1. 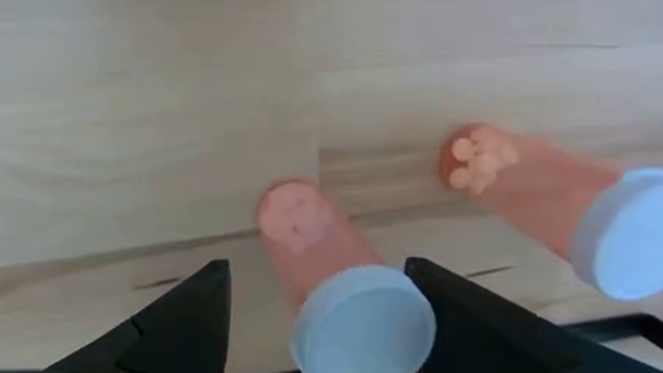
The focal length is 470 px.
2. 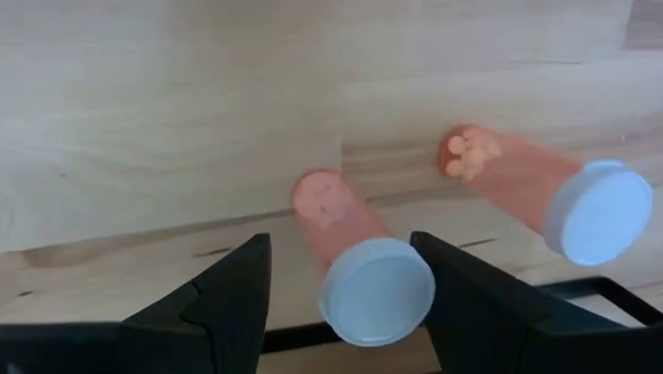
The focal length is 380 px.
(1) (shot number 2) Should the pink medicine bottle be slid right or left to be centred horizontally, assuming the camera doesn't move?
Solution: left
